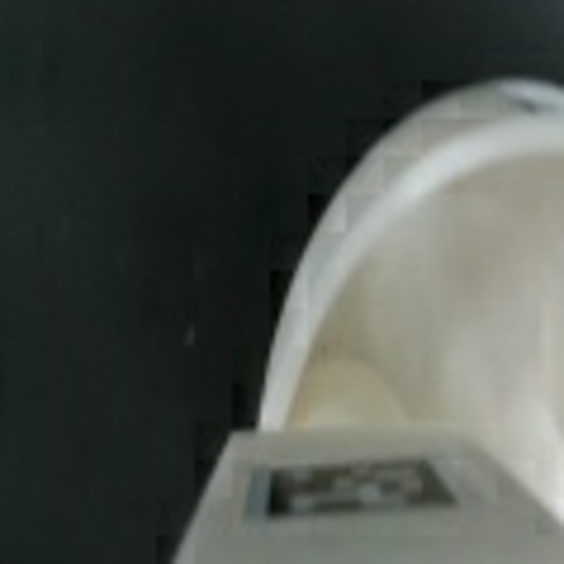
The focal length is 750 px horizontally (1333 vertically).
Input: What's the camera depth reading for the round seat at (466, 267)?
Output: 5.9 inches.
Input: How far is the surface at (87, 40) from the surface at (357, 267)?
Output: 2.3 inches.
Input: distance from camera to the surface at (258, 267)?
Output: 6.0 inches.
